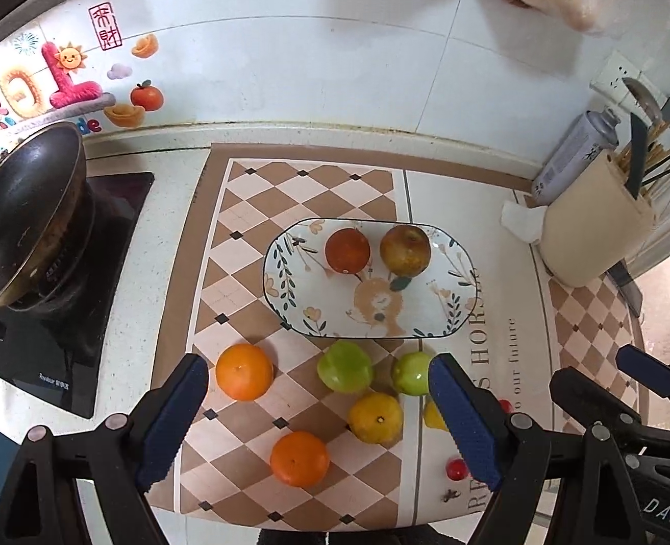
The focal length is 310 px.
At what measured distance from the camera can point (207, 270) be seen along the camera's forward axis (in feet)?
1.279

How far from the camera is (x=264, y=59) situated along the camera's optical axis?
348 millimetres

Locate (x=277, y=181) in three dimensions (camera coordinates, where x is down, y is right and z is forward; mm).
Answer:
(-139, -87, 459)

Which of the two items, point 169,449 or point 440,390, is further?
point 440,390

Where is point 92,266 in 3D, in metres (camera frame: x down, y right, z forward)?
(-0.007, -0.364, 0.366)

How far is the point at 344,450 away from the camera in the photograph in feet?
1.043

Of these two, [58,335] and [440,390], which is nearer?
[440,390]

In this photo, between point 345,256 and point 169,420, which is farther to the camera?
point 345,256

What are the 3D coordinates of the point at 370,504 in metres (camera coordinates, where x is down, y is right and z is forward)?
(0.270, 0.046, 0.291)

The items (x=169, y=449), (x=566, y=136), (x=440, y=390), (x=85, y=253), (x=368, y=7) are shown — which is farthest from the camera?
(x=566, y=136)

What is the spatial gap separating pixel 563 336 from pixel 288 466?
1.460ft

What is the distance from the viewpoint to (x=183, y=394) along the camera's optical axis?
77 millimetres

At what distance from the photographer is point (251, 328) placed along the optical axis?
0.366 metres

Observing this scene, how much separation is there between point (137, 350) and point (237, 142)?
361 millimetres

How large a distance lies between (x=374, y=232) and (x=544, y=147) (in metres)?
0.390

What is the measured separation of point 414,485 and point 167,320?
14.60 inches

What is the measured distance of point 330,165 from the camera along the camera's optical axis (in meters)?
0.482

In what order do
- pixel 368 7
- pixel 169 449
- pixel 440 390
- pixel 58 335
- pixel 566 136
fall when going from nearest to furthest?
pixel 169 449, pixel 440 390, pixel 368 7, pixel 58 335, pixel 566 136

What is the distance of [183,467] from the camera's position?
0.285 m

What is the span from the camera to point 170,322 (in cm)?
35.6

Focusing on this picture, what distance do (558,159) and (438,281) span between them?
1.105ft

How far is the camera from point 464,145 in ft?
1.585

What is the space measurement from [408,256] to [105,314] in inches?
16.12
